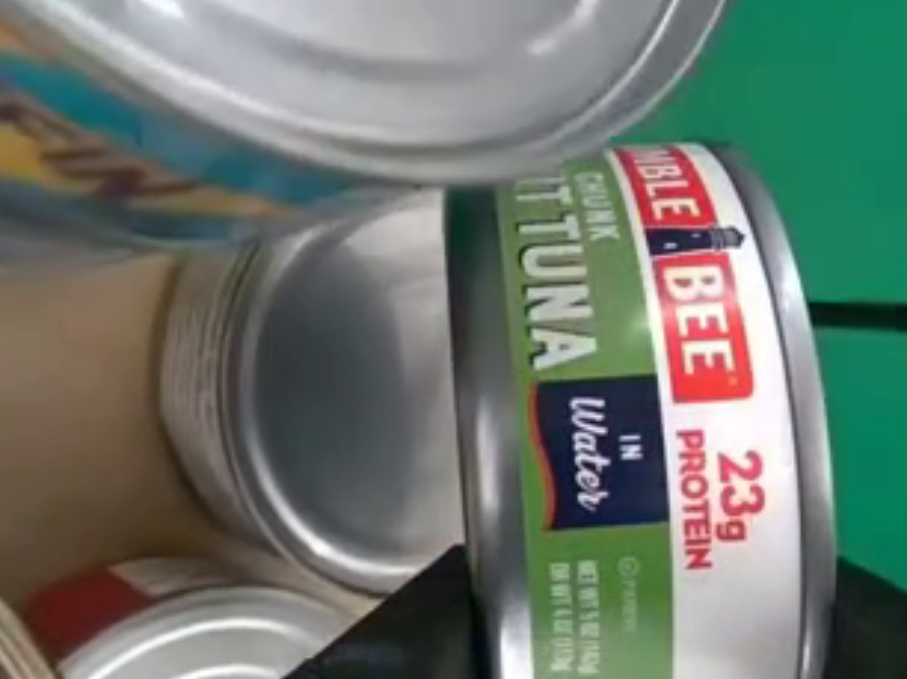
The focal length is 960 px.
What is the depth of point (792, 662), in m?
0.088
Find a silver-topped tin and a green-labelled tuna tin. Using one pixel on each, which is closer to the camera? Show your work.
Silver-topped tin: at (309, 410), depth ≈ 16.3 cm
Green-labelled tuna tin: at (638, 366), depth ≈ 9.0 cm
Compare the depths: 9.0 < 16.3
Closer to the camera: green-labelled tuna tin
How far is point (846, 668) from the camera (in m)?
0.074
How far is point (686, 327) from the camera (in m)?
0.091
